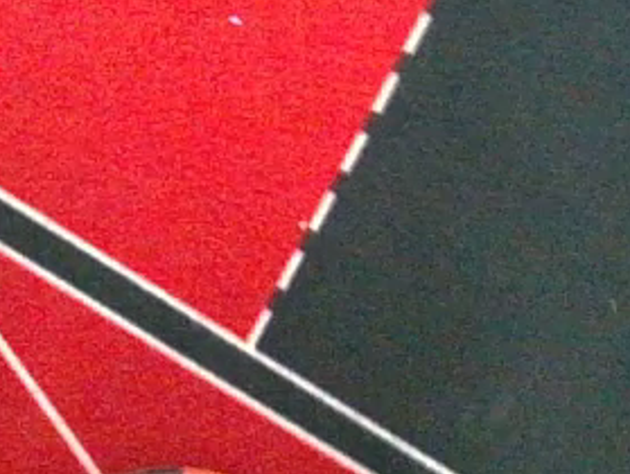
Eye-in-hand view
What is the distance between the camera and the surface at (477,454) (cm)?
Roughly 10.6 cm

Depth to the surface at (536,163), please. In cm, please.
Roughly 10.8 cm

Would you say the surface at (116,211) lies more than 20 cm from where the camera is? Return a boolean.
False

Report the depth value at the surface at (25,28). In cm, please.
Roughly 9.5 cm

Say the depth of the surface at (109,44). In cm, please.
Roughly 9.7 cm

